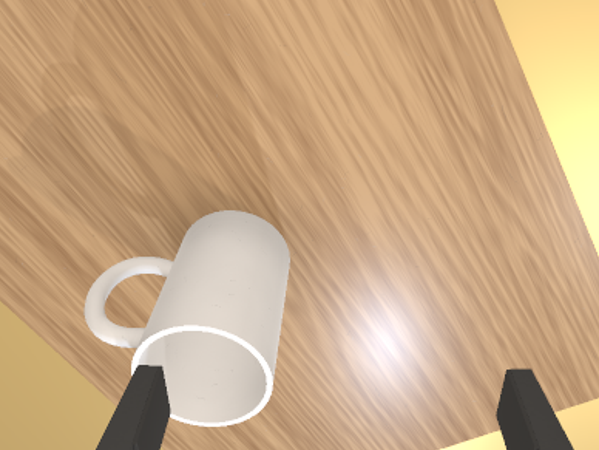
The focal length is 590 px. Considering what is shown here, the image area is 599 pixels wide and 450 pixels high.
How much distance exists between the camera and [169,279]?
1.045ft

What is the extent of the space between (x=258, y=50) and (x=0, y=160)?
0.167m

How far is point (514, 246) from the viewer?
0.357 m

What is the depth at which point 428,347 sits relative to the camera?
1.326ft

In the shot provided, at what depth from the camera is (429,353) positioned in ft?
1.335

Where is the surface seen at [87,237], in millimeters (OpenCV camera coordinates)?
(-133, 8, 374)

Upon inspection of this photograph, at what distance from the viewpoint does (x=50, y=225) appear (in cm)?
37.1

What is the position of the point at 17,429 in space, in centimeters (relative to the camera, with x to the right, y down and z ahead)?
(-22.7, 16.5, 47.9)

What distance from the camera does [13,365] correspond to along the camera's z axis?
441 mm

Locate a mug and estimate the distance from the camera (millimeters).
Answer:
[209,296], 287 millimeters

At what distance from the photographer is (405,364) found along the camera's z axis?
41.4cm

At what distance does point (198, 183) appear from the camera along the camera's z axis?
0.349 metres
